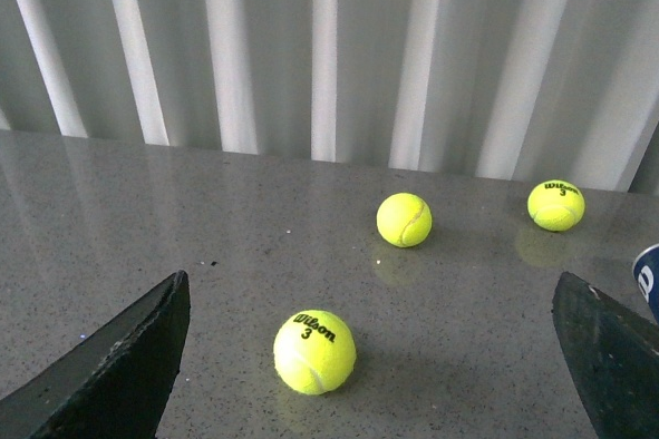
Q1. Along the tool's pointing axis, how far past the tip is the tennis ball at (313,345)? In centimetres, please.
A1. Approx. 16.4 centimetres.

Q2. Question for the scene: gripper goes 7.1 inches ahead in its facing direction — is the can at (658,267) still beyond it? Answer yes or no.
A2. Yes.

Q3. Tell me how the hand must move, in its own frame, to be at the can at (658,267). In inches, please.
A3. Right 11.5 inches / down 7.4 inches / forward 9.4 inches.

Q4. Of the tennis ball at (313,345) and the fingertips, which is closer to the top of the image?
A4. The fingertips.

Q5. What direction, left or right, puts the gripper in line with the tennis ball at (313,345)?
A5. Left.

